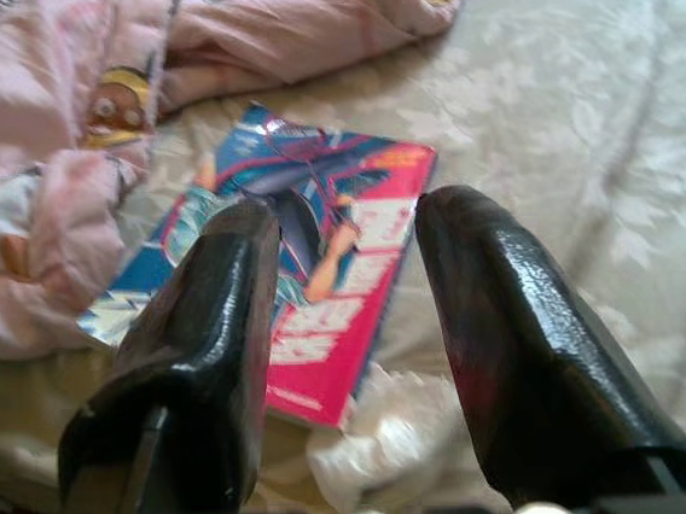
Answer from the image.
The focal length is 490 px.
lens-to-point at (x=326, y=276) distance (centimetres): 25.7
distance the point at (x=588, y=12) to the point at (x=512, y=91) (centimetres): 15.5
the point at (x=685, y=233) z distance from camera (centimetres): 27.4
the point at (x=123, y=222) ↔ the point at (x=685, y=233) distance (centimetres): 32.5
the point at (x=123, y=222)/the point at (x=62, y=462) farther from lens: point at (x=123, y=222)
